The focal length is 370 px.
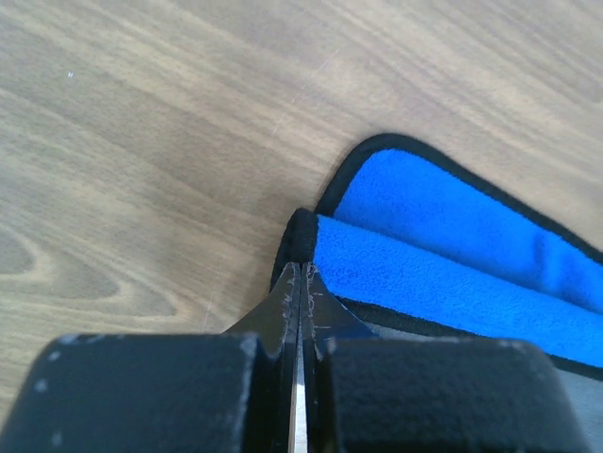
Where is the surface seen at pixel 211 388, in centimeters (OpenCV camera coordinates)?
(-0.8, 1.4, 3.2)

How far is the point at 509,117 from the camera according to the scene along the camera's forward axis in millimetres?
216

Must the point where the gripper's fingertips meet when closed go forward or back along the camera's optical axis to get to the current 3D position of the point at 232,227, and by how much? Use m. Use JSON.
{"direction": "forward", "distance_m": 0.029}

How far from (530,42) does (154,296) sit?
9.99 inches

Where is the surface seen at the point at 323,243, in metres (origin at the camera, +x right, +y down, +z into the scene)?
(0.010, 0.009, 0.176)

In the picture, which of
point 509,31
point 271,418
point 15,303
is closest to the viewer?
point 271,418

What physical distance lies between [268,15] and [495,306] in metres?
0.193

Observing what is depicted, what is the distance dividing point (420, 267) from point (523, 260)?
0.079 meters

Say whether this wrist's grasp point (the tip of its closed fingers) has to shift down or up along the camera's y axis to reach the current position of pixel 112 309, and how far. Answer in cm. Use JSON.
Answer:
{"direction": "down", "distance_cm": 2.1}

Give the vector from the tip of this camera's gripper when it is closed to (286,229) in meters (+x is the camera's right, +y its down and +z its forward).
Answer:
(-0.006, -0.015, 0.034)

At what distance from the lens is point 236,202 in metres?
0.178

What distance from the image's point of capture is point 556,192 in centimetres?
22.8

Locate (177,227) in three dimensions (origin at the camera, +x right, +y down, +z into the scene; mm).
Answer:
(-59, 2, 172)

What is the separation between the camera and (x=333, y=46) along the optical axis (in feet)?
0.614

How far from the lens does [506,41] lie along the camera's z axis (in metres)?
0.214

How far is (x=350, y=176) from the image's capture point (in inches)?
7.50

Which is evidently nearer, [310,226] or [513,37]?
[310,226]

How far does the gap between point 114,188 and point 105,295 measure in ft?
0.160

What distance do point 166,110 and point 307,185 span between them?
0.075 m

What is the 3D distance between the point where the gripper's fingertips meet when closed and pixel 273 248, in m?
0.037

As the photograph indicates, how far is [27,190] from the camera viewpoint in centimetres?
15.6

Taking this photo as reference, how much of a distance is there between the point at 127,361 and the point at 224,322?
15.2cm

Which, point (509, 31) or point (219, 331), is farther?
point (509, 31)

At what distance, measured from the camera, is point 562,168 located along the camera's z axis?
22.8cm

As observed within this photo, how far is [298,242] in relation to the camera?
0.172 meters

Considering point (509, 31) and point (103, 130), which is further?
point (509, 31)

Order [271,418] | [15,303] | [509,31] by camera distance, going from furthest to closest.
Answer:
[509,31] > [15,303] > [271,418]
